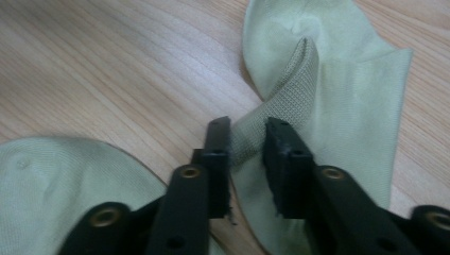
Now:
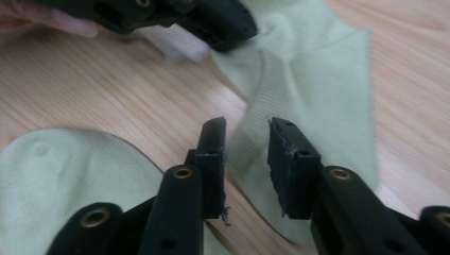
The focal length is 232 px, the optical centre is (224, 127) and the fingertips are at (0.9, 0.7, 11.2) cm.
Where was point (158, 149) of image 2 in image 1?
[162, 160]
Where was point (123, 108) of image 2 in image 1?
[120, 113]
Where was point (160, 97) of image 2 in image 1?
[162, 99]
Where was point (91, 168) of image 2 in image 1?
[85, 184]
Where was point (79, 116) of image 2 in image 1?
[67, 121]
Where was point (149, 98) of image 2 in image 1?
[149, 101]
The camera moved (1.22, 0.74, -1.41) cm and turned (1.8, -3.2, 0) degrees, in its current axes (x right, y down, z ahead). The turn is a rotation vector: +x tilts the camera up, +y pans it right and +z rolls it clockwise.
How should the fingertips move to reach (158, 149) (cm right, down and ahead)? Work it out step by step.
In image 1: (162, 160)
Lens distortion: small
Without the rotation = (162, 160) rotated by (-1.8, 3.2, 0) degrees = (175, 167)
Disparity in y = 167 − 149 = 18 px
Pixels from centre = 167 − 127 = 40 px
Depth = (focal length × move down − pixels from centre × move ahead) / disparity = (232 × 0.74 − 40 × (-1.41)) / 18 = (171.68 − (-56.4)) / 18 = 228.08 / 18 = 12.7 cm
Right of the camera = (x − centre x) × depth / focal length = (158 − 224) × 12.7 / 232 = -3.6 cm
Down from the camera = (y − centre y) × depth / focal length = (149 − 127) × 12.7 / 232 = 1.2 cm
From the fingertips = (right, down, depth) − fingertips = (-3.6, 1.2, 12.7) − (0.9, 0.7, 11.2) = (-4.5, 0.5, 1.5) cm
Is that point where the fingertips would close? maybe
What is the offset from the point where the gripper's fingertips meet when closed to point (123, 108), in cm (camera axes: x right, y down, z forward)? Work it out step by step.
In image 1: (120, 113)
Lens distortion: small
Without the rotation = (120, 113) rotated by (-1.8, 3.2, 0) degrees = (135, 121)
Disparity in y = 121 − 108 = 13 px
Pixels from centre = 121 − 127 = -6 px
Depth = (focal length × move down − pixels from centre × move ahead) / disparity = (232 × 0.74 − (-6) × (-1.41)) / 13 = (171.68 − 8.46) / 13 = 163.22 / 13 = 12.6 cm
Right of the camera = (x − centre x) × depth / focal length = (123 − 224) × 12.6 / 232 = -5.5 cm
Down from the camera = (y − centre y) × depth / focal length = (108 − 127) × 12.6 / 232 = -1.0 cm
From the fingertips = (right, down, depth) − fingertips = (-5.5, -1.0, 12.6) − (0.9, 0.7, 11.2) = (-6.4, -1.7, 1.4) cm
Is that point where the fingertips would close? no
